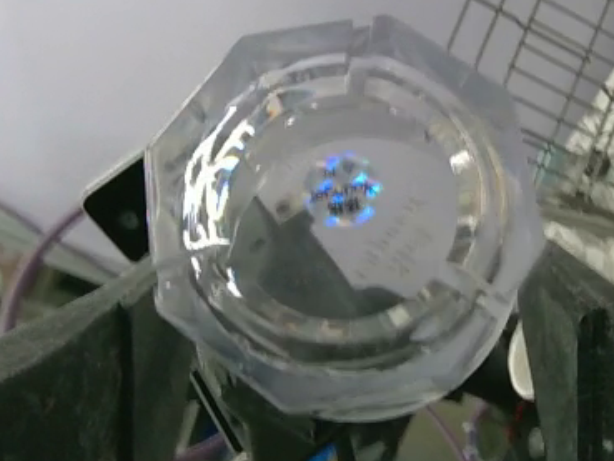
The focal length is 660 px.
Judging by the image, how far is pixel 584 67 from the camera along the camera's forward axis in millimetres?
822

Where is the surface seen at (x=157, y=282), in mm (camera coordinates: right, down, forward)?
(-26, 9, 119)

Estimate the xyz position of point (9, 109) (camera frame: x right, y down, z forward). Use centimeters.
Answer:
(-37.5, -15.6, 87.0)

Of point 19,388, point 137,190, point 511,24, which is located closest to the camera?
point 19,388

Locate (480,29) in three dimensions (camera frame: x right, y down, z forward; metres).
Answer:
(0.224, -0.261, 0.812)

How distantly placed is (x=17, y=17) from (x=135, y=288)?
81.4cm

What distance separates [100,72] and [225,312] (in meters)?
0.810

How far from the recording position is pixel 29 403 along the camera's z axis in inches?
3.16

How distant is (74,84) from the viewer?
85.4 centimetres

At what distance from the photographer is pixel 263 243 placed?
0.103 metres

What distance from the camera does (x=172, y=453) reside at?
132mm

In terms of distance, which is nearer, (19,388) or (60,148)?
(19,388)

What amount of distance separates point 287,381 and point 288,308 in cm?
1.1

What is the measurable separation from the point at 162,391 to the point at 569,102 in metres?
0.776

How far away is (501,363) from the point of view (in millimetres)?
705

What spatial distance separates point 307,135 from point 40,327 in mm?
47

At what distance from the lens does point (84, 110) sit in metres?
0.871

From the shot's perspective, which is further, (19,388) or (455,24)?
(455,24)

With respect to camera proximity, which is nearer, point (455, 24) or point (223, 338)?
point (223, 338)

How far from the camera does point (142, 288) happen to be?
119 mm

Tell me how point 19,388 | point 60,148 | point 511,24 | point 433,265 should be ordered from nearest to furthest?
point 19,388, point 433,265, point 511,24, point 60,148

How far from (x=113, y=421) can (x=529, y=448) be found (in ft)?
2.149

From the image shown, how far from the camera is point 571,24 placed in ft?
2.618
